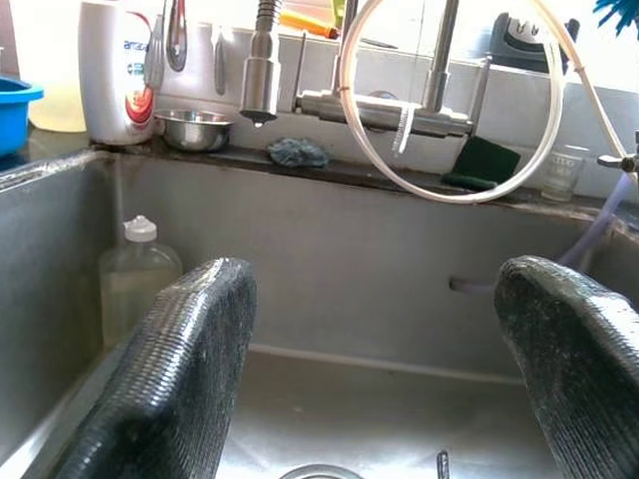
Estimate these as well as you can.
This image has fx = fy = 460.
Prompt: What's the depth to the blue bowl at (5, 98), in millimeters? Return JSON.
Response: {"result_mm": 335}

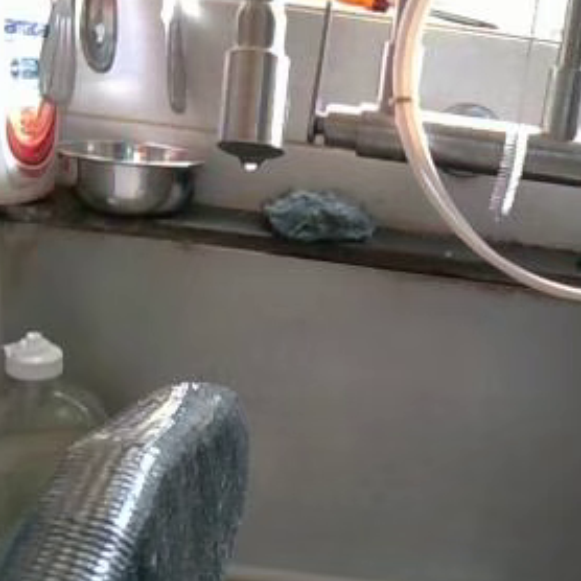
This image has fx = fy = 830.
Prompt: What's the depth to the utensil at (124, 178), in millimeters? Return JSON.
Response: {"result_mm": 476}

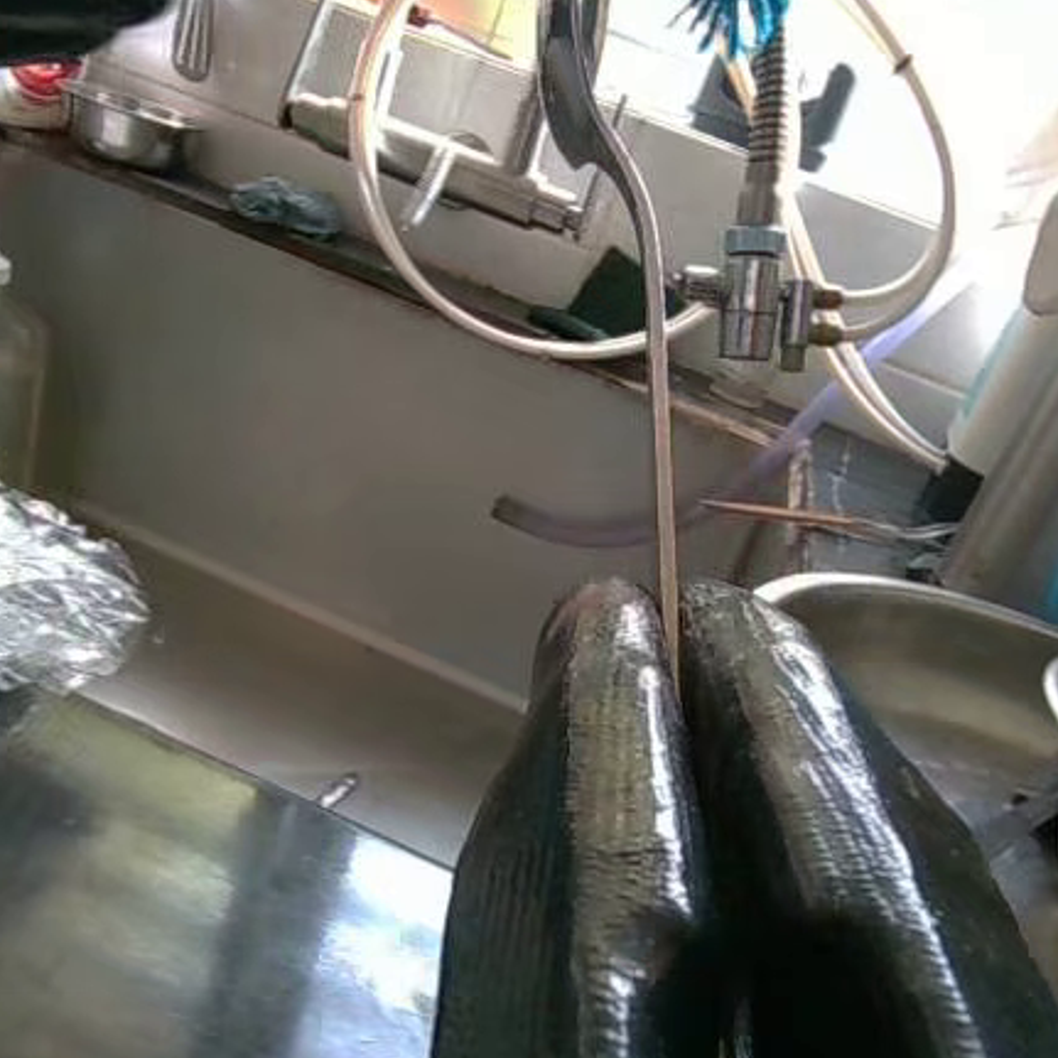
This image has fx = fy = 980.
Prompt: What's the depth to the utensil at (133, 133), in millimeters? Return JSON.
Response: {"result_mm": 592}

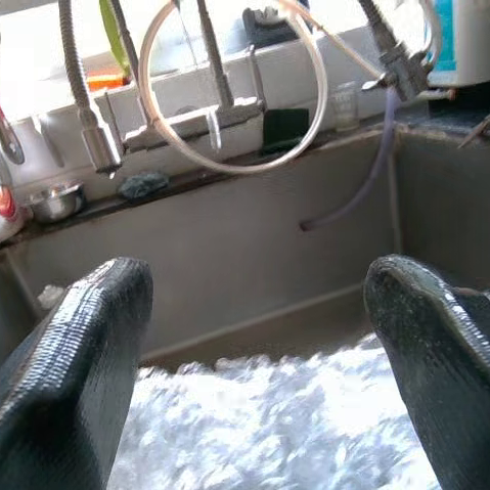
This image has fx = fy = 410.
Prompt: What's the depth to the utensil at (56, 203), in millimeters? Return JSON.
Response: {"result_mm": 510}

